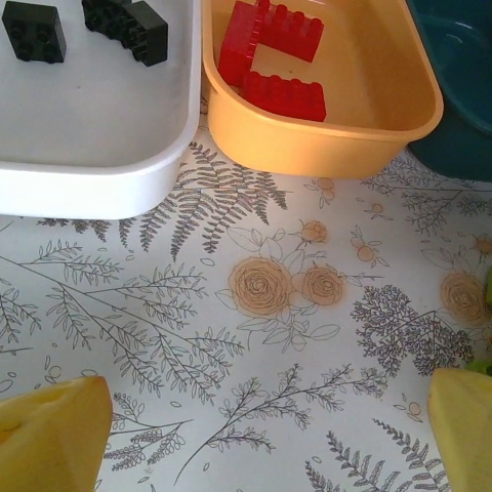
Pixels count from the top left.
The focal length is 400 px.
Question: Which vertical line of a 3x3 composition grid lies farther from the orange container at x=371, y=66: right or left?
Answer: left

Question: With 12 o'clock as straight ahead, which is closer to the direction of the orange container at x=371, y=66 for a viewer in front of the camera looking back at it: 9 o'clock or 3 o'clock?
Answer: 9 o'clock

